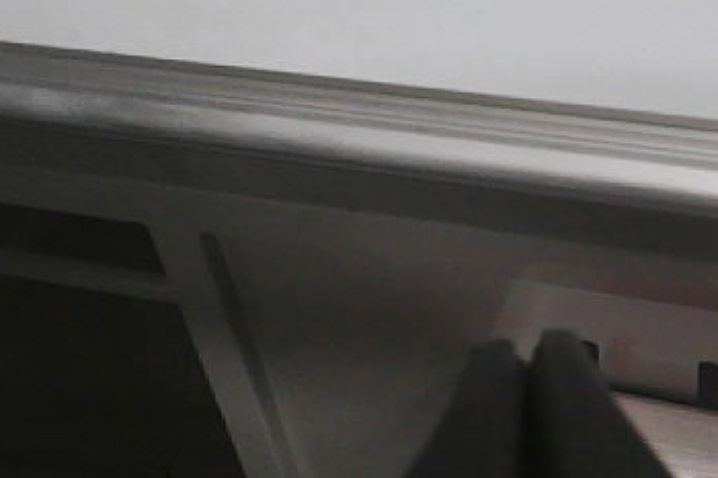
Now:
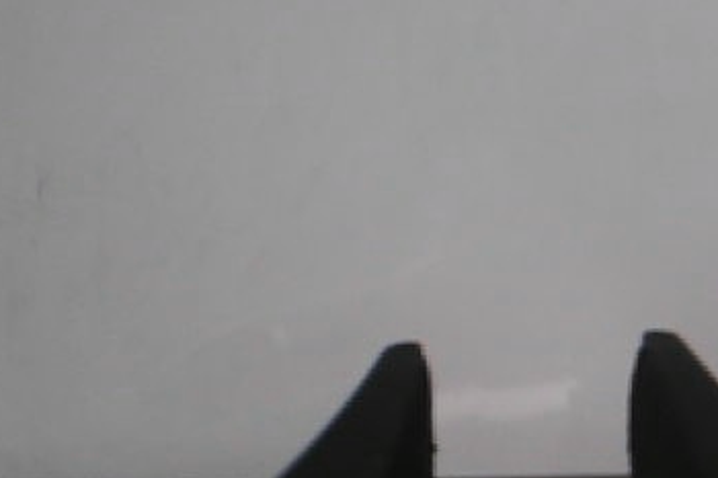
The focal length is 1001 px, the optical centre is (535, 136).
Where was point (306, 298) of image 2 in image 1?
out of view
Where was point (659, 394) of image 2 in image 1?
on the gripper
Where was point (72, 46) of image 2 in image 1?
out of view
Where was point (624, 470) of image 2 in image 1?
[316, 72]
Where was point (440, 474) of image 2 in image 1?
[94, 48]
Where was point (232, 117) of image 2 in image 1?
out of view
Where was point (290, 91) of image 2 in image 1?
out of view
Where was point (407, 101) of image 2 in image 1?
out of view
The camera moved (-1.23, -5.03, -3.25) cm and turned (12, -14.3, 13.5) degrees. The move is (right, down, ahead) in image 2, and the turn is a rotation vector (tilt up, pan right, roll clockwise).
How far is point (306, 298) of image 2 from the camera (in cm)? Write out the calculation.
Match in image 1: out of view, so can't triangulate
Depth by eye ~ 34.5 cm
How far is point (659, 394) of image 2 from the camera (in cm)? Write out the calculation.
Match in image 1: it moves with the camera, so can't triangulate
Depth by eye ~ 9.7 cm
